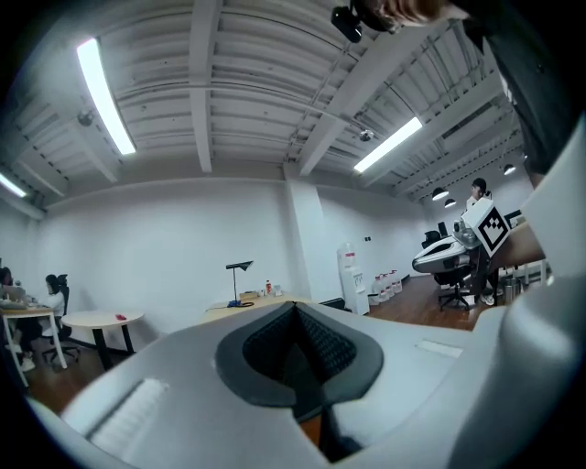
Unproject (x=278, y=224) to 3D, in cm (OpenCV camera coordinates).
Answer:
(-22.7, -14.2, 231.4)

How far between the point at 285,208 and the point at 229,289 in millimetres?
1614

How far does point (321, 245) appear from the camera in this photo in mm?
2224

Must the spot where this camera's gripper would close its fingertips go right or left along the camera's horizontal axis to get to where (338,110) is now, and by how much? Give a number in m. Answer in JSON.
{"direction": "right", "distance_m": 0.568}

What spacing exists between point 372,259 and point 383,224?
3.926ft

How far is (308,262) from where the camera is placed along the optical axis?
2.04 m

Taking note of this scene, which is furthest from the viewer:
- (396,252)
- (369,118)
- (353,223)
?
(396,252)

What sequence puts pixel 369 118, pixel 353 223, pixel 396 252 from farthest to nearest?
pixel 396 252
pixel 353 223
pixel 369 118

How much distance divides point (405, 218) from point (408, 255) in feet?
4.46

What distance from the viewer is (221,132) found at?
1.61m

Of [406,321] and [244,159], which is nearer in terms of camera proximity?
[406,321]

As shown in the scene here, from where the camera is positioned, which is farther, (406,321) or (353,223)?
(353,223)

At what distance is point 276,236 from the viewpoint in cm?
224.4

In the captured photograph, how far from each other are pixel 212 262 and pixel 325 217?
7.049 feet

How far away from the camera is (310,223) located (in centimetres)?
225.9

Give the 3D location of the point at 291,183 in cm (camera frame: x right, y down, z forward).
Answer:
(-1.1, -88.0, 235.4)

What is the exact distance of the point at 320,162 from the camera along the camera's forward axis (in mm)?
2711

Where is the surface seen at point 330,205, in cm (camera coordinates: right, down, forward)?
(82.7, -59.0, 284.6)

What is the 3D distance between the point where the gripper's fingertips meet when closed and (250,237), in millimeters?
2075

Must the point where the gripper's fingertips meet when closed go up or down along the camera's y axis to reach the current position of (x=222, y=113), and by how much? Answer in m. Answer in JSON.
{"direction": "up", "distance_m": 1.627}

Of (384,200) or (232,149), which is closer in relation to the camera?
(232,149)

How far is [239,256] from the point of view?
76.75 inches

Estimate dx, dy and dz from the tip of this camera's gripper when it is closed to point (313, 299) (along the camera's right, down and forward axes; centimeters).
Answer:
(30.6, 91.7, 178.7)

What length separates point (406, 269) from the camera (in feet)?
11.45

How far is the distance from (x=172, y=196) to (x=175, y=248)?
0.84 metres

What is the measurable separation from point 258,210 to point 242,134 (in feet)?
4.02

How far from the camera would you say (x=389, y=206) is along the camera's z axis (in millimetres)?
3854
